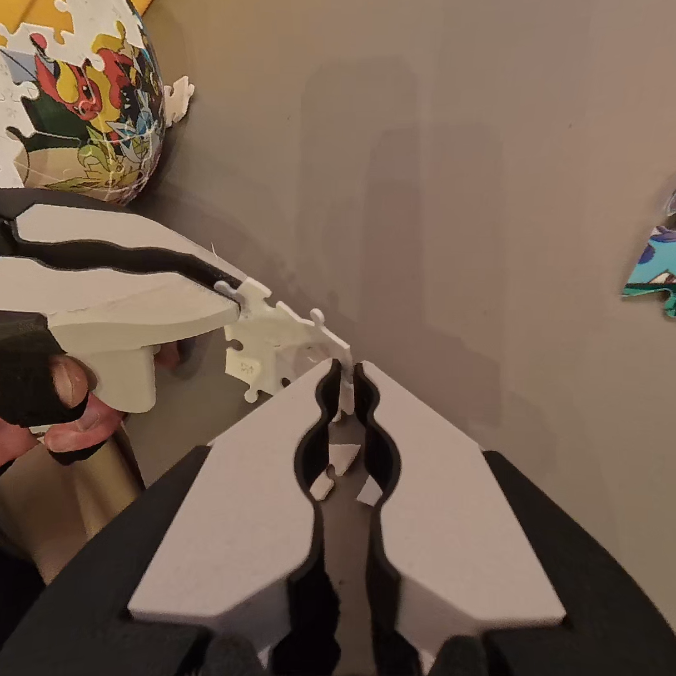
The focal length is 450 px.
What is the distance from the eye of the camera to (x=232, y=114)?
255 millimetres

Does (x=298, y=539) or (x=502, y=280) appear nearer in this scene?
(x=298, y=539)

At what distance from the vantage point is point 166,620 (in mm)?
58

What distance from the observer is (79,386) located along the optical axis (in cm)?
16.1

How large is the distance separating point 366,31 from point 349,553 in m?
0.214

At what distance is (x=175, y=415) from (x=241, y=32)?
206 millimetres

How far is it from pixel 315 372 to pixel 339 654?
0.099 meters

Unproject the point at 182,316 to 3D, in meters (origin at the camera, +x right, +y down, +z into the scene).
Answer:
(-0.051, -0.005, 0.150)

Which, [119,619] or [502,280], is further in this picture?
[502,280]

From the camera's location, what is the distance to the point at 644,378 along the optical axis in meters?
0.117

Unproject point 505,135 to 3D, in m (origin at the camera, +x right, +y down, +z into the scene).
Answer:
(0.056, -0.065, 0.163)

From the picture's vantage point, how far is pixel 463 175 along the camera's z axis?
167 millimetres

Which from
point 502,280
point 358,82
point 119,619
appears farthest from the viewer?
point 358,82

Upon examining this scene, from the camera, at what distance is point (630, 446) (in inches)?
4.48

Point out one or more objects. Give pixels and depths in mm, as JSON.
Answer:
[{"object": "part-built puzzle ball", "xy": [89, 106], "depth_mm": 209}]

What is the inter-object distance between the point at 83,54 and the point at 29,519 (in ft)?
0.811

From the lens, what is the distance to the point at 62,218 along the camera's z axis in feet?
0.586

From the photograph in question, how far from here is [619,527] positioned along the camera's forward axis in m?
0.109
